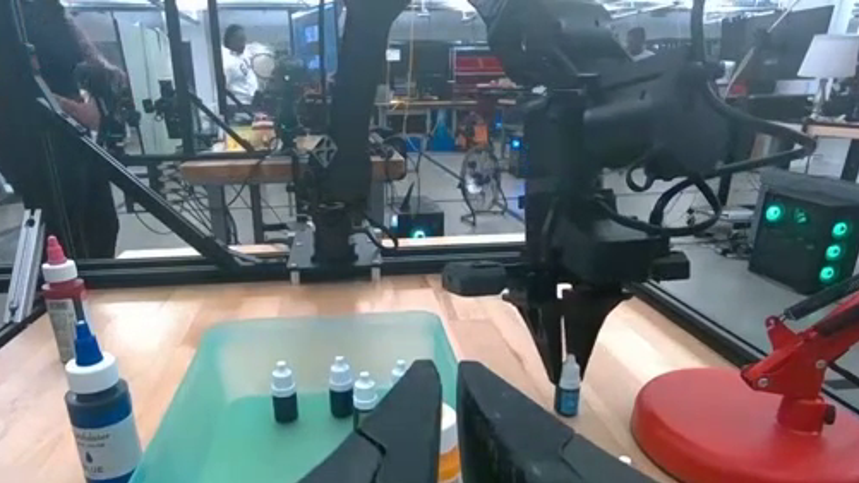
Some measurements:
The axial distance from the jaws to the red lamp is 22.3 cm.
Compared with the fingertips, the red-capped bottle seen at (62, 290) sits off to the side by 23.7 cm to the left.
With respect to the fingers, the tall blue bottle seen at (96, 399) is located on the left.
Aligning the fingers with the red lamp, as seen in the wrist camera, takes a vertical move of 15.1 cm down.
The side of the gripper that the red lamp is on is the right.
Projected onto the approach axis, the distance from the fingertips to the red-capped bottle seen at (62, 290) comes to 26.1 cm.
The camera sees the tall blue bottle seen at (96, 399) at a depth of 28.0 cm.
